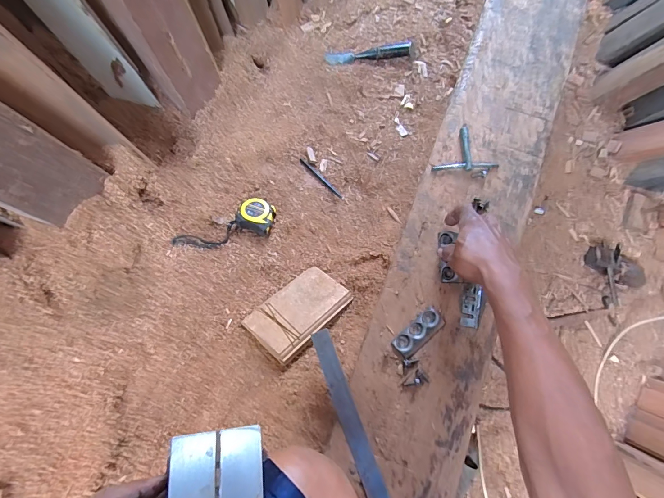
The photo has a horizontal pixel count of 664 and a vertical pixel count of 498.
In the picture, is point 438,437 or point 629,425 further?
point 629,425

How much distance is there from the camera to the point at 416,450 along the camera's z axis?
472mm

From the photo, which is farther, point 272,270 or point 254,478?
point 272,270

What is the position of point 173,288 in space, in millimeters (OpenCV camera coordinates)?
(-269, 68, 605)

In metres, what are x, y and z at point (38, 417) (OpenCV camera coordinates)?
(-0.385, 0.221, 0.468)

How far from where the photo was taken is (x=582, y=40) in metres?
1.294

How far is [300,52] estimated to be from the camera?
911 mm

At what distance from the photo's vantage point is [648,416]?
1.013 metres

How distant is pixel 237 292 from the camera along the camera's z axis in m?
0.618

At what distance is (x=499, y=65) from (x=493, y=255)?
0.399 m

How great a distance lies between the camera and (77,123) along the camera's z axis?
2.004ft

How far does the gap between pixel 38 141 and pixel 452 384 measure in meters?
0.703

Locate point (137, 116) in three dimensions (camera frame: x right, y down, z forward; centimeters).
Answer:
(-42.2, -28.7, 77.2)

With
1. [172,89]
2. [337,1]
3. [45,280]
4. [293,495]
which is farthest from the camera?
[337,1]

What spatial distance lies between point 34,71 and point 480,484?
4.360 feet

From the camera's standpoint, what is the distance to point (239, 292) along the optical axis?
61.8 centimetres

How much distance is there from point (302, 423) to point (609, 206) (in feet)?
3.918

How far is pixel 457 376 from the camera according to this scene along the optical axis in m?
0.495

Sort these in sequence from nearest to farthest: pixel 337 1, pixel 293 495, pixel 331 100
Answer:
1. pixel 293 495
2. pixel 331 100
3. pixel 337 1

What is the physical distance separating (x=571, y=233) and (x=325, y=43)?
37.45 inches

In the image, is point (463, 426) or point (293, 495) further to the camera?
point (463, 426)

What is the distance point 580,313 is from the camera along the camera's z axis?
42.83 inches
